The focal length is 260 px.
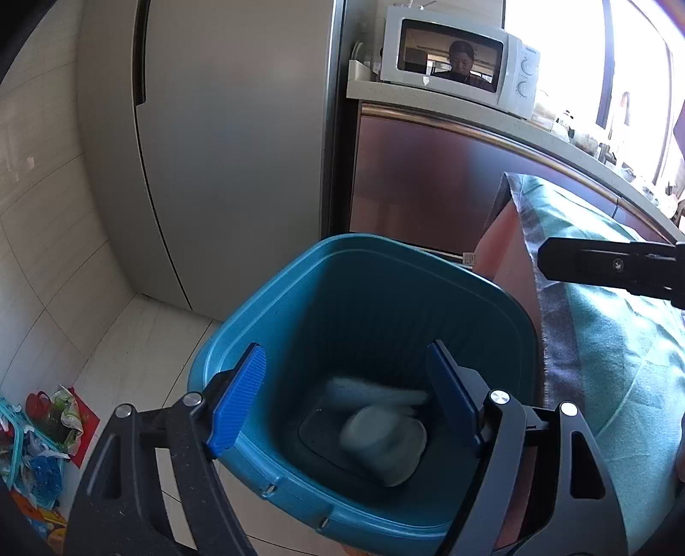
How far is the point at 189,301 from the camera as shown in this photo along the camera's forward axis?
84.1 cm

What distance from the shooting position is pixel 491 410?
0.212ft

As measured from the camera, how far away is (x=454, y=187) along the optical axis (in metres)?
0.510

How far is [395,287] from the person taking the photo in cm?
21.0

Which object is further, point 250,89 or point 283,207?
point 283,207

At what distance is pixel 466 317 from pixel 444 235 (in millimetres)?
448

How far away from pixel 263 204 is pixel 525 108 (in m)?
0.745

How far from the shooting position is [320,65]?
1.090ft

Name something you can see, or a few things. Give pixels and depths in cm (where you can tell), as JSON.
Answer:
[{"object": "counter", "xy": [528, 131], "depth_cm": 38.3}, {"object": "grey refrigerator", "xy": [231, 128], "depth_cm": 42.6}, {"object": "white foam net", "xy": [373, 396]}, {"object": "blue trash bin", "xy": [274, 308]}, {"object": "paper cup", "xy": [383, 443]}, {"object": "white microwave", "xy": [458, 60]}]

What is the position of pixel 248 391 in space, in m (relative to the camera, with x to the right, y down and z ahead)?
(-0.038, 0.046, 0.093)

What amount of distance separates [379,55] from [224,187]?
1.712ft

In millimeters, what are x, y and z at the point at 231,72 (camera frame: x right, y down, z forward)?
(-212, -380, 347)

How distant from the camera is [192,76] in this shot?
0.350m

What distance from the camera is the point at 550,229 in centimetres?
16.2

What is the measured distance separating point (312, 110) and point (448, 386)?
45.6 centimetres

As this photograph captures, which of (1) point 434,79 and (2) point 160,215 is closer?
(1) point 434,79

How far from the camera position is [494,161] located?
446 mm

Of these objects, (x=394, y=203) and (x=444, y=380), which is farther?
(x=394, y=203)
